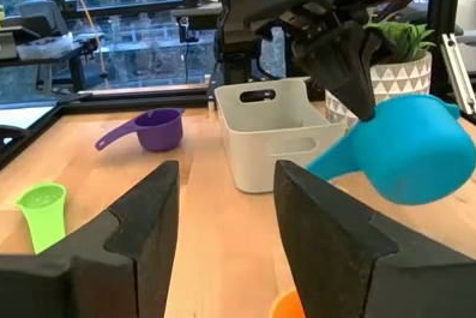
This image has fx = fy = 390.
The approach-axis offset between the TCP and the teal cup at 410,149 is 0.161 m.
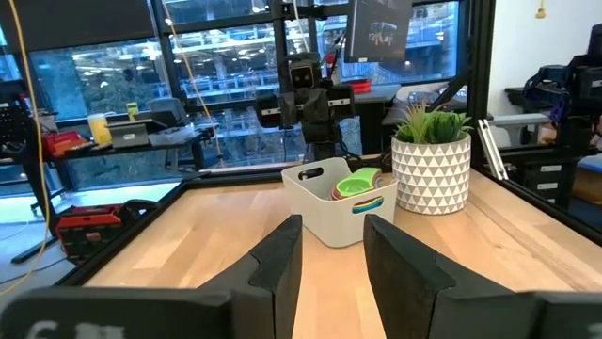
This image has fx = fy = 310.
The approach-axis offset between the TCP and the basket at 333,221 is 0.297 m.
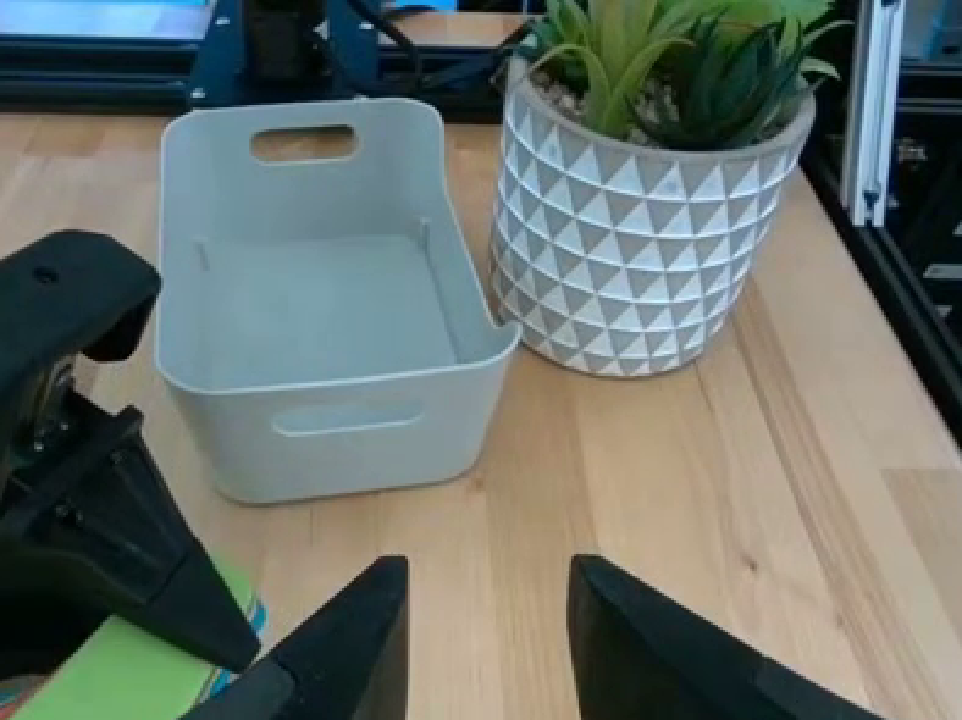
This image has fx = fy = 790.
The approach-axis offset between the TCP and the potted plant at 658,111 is 0.246 m.
